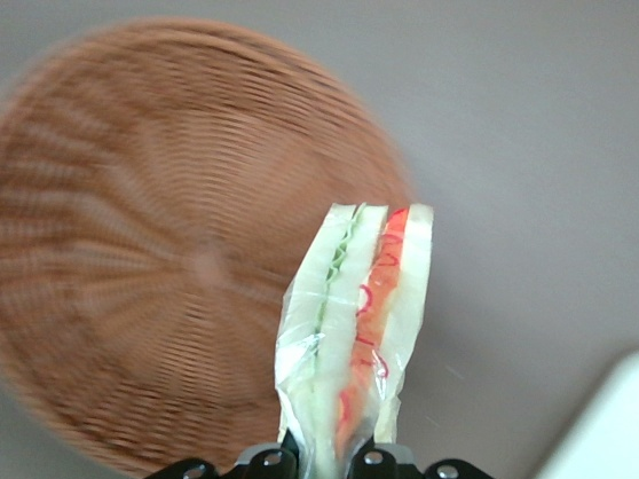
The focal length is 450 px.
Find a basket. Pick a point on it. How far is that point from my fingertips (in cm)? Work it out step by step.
Where the fingertips would meet: pixel (336, 423), depth ≈ 16.3 cm
Basket: pixel (150, 253), depth ≈ 31.8 cm
Forward = object depth − fingertip depth = 31.8 − 16.3 = 15.5 cm
Right of the fingertips ≈ -14.5 cm
Down from the fingertips ≈ -7.2 cm
Distance = √(forward² + right² + down²) = √(15.5² + (-14.5)² + (-7.2)²) = 22.4 cm
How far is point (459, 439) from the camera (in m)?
0.344
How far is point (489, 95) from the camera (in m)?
0.303
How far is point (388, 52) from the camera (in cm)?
30.1
